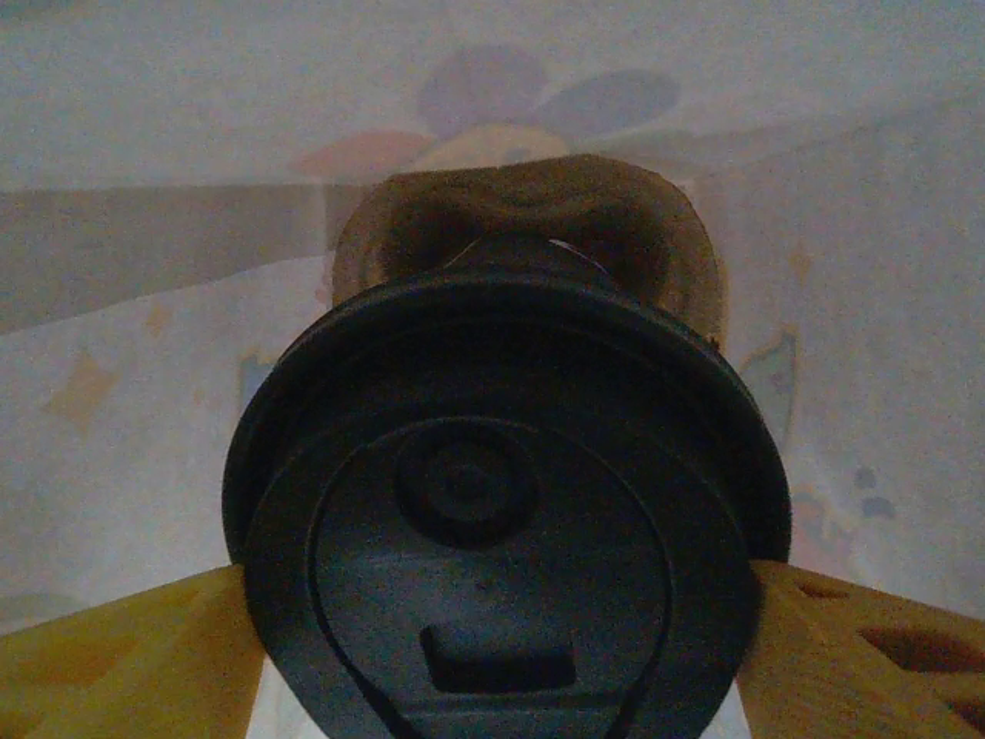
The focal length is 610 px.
Wrist camera view: which way, up or down, to aim the gripper at the takeout coffee at (508,508)? up
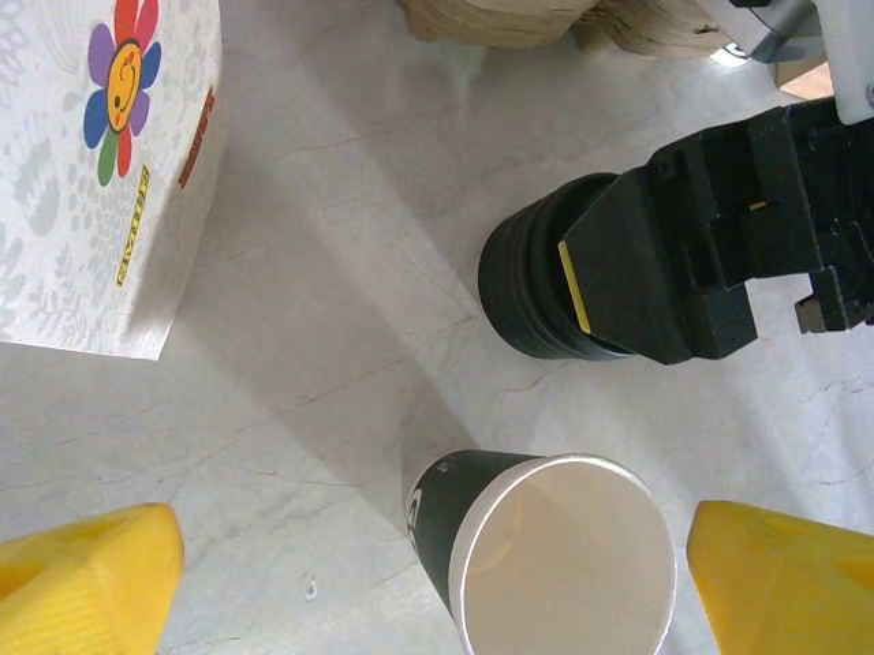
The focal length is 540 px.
Wrist camera view: which way, up or down, to aim the gripper at the coffee cup at (560,573)? down
